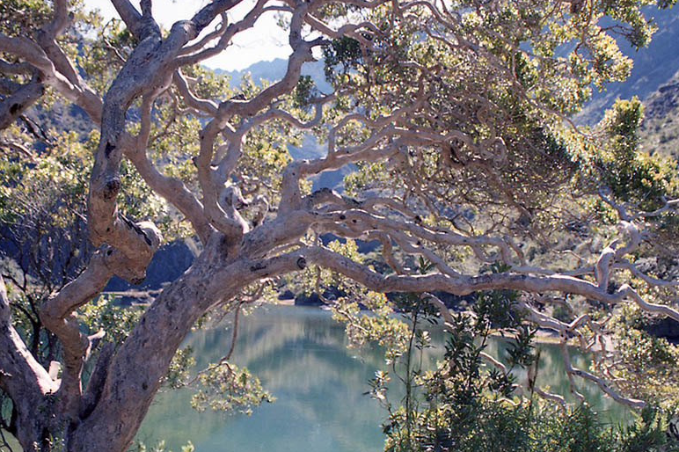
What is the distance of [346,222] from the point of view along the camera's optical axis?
482 cm

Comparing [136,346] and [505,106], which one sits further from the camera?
[505,106]

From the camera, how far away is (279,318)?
35.6 meters

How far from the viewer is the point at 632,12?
5.66 meters

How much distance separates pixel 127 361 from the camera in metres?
3.91

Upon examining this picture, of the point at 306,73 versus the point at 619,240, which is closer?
the point at 619,240

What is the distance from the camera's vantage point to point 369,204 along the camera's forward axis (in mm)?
5005

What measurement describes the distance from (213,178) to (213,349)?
18.2 m

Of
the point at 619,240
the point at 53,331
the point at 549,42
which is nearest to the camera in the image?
the point at 53,331

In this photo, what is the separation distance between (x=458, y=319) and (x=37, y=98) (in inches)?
138

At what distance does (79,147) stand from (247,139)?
1.75 meters

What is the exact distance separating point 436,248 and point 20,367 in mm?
4101

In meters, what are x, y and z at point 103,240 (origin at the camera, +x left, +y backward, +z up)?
(1.17, -3.24, -0.08)

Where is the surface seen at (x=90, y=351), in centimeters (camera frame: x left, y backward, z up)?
(165, -428, -84)

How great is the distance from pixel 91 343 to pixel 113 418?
703mm

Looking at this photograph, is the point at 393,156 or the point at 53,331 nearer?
the point at 53,331

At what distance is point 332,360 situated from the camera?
72.2ft

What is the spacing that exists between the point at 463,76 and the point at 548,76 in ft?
2.86

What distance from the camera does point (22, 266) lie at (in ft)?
19.3

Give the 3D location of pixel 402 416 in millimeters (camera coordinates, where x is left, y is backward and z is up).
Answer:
(-448, -4448, -1351)

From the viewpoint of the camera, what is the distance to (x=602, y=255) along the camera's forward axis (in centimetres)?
459

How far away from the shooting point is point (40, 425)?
399 cm

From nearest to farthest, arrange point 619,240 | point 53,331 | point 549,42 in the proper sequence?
point 53,331, point 619,240, point 549,42
